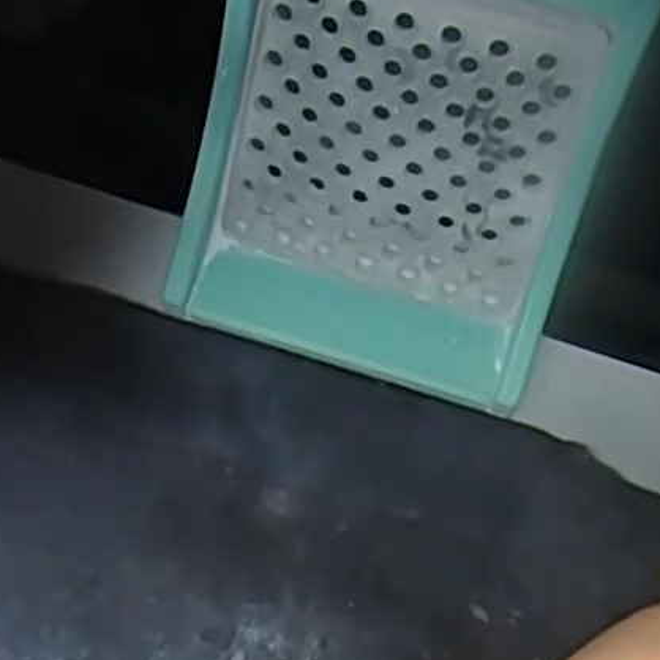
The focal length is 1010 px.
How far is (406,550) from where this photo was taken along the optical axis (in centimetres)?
19.7

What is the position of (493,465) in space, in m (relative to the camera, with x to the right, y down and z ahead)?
(0.033, 0.027, 0.203)

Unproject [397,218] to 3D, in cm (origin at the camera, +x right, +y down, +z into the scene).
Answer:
(1.4, -2.2, 20.2)

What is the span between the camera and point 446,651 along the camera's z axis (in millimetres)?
190

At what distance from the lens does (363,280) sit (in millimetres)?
210

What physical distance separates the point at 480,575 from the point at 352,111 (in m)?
0.092

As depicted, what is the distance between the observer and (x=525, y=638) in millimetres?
190

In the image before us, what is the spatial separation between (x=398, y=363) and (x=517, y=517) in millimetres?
38

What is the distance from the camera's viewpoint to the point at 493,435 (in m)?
0.205

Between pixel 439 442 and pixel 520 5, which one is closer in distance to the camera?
pixel 520 5

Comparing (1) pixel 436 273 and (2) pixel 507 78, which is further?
(1) pixel 436 273

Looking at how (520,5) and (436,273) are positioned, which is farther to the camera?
(436,273)

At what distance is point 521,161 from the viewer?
0.190 meters

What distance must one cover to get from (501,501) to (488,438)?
0.50 inches

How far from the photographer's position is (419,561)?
19.6 cm

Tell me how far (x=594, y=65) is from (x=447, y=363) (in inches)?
2.55

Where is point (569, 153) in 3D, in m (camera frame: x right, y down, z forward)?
(0.045, -0.033, 0.187)

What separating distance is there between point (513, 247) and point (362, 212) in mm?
31

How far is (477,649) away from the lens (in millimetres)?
190

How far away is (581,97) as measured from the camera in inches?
7.17

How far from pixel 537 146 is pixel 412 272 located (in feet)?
0.121
